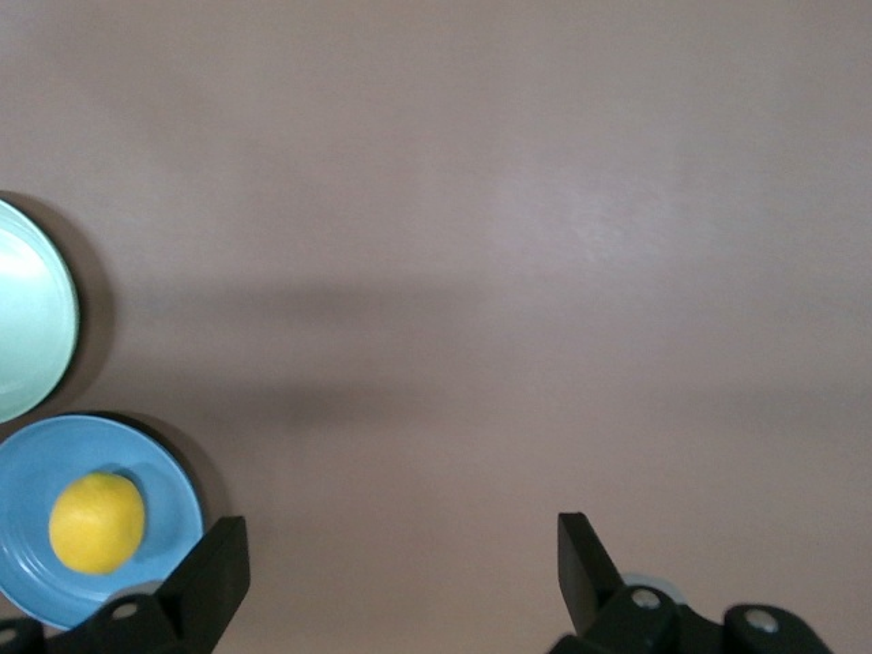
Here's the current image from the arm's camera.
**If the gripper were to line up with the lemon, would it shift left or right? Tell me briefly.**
Left, that's it.

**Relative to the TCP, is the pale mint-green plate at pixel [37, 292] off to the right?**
no

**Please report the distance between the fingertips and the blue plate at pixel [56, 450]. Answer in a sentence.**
I'd put it at 43.4 cm.

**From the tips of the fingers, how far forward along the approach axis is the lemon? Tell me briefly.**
Still 23.8 cm.

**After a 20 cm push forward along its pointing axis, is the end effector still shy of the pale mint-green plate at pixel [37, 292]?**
yes

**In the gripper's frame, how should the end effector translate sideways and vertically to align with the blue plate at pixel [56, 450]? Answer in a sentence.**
Go 31.8 cm left and 7.8 cm down.

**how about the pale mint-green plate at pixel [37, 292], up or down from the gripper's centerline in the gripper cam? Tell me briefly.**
Up, in its own frame.

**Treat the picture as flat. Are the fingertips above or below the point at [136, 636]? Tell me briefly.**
In the picture, the fingertips are above the point at [136, 636].

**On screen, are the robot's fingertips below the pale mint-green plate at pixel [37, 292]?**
Yes.

